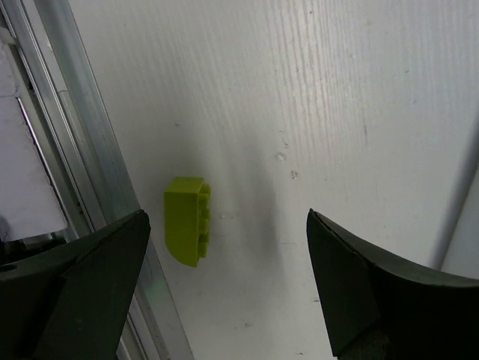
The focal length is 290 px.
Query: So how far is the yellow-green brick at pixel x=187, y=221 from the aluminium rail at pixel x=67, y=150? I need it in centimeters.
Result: around 9.4cm
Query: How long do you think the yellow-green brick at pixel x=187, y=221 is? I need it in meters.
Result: around 0.053m
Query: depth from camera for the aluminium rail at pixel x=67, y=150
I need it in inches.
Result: around 7.4in
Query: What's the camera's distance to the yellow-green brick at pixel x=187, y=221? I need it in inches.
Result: around 6.6in
